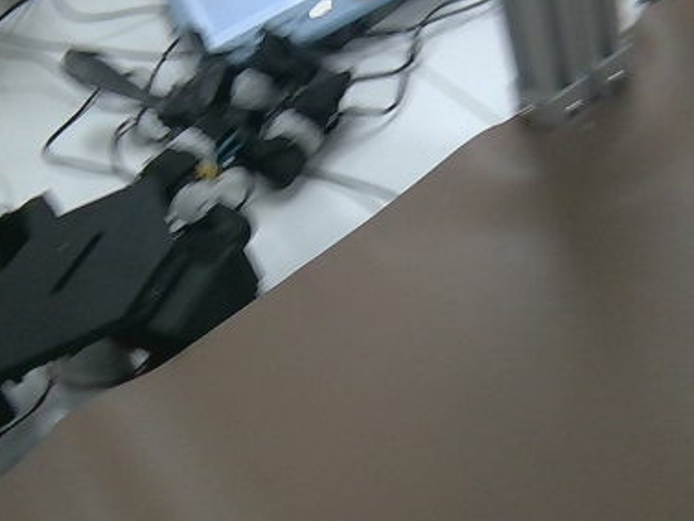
How far does the camera sit from pixel (503,293)?

around 17.5 inches

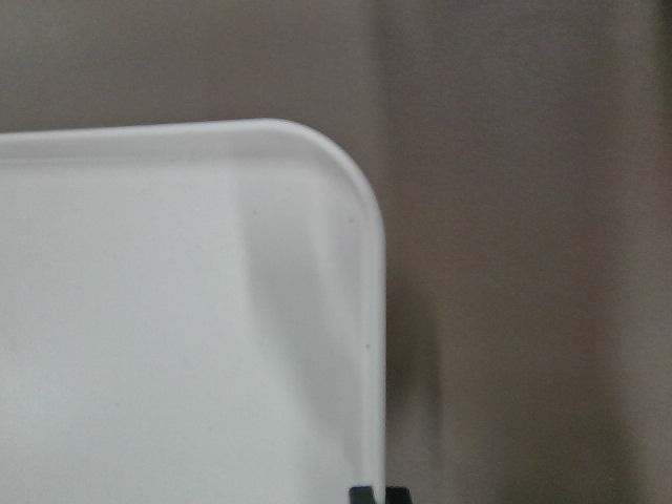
How far does the camera sit from pixel (202,412)?

around 7.6 inches

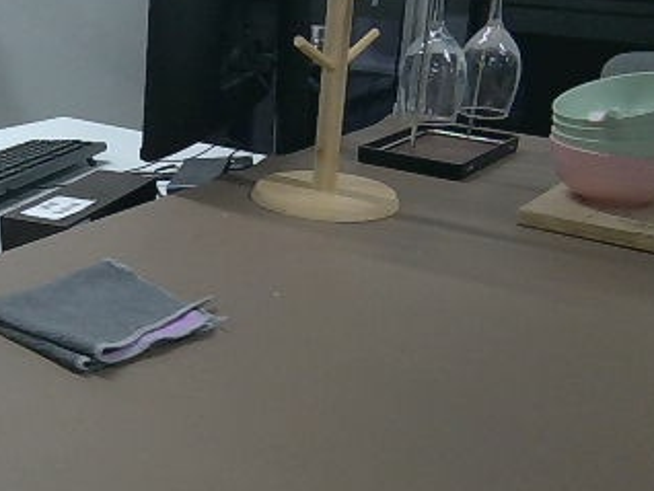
How far does the camera sit from pixel (23,469)?

around 18.5 inches

